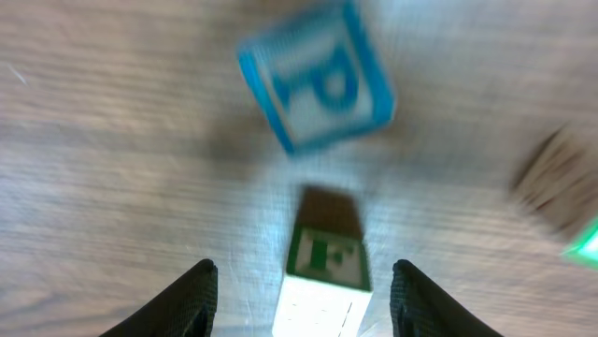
- By what amount is pixel <171, 262> deeper than pixel <162, 40> (m)? No need to be exact.
= 0.04
- By what amount is pixel <93, 212> deeper than pixel <556, 196> (m)? No need to be exact.
= 0.04
- By what amount is pixel <58, 96> deeper than pixel <350, 77> (m)? No need to be exact.
= 0.04
- Please tell me the depth of pixel <462, 173> as seen from the camera. [m] No need to be exact.
= 0.11
- Calculate the distance from pixel <556, 196> to pixel <462, 173>. [m] No need to be exact.
= 0.03
